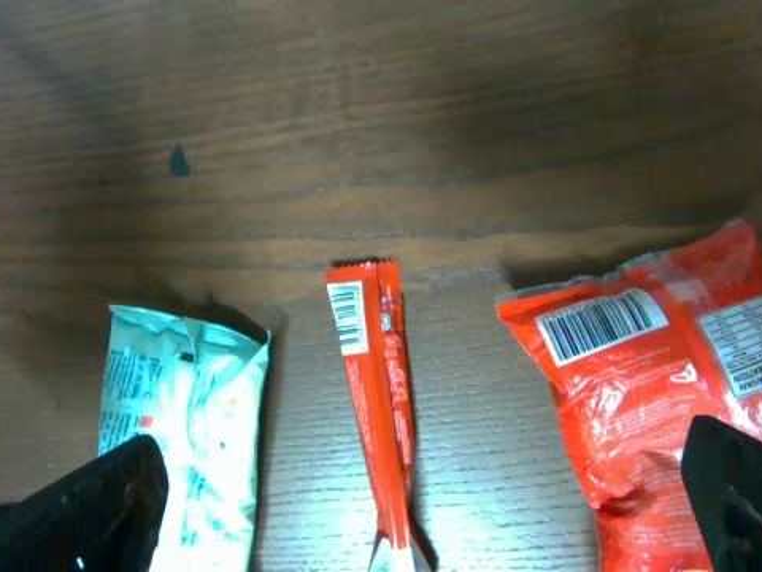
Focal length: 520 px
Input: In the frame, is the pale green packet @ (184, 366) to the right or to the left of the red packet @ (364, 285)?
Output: left
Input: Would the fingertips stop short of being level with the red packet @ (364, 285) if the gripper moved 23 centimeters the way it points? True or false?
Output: false
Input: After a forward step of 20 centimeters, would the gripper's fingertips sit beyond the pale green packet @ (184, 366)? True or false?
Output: true
